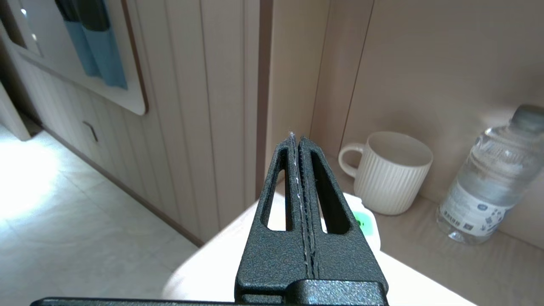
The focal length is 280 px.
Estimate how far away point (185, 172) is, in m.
0.984
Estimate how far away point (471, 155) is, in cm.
32.1
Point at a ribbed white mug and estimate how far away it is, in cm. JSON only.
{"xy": [389, 173], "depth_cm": 33.2}
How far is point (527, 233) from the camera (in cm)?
32.7
